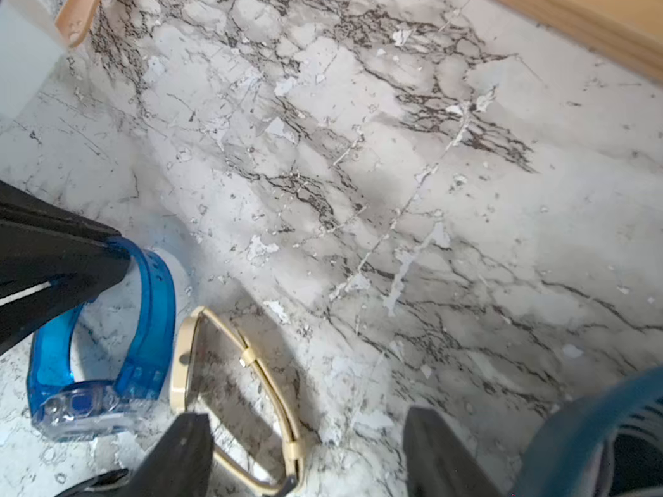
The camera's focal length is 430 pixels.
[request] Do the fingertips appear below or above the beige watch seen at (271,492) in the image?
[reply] Above.
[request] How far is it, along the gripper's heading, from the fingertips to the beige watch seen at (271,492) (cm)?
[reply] Approx. 3.5 cm.
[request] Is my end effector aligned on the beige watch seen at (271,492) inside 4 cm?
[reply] No
